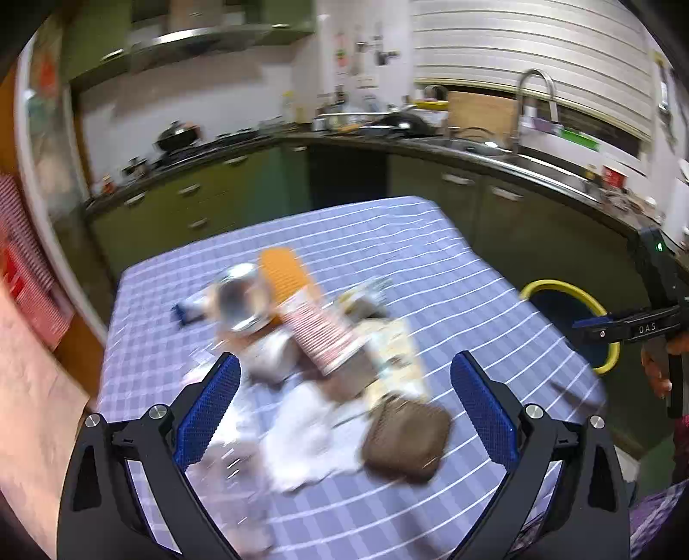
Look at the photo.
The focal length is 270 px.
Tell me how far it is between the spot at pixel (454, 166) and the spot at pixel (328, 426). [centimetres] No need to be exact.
87 cm.
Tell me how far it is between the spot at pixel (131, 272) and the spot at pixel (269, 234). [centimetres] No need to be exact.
30 cm.
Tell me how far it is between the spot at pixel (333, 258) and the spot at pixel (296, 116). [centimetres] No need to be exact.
206 cm.
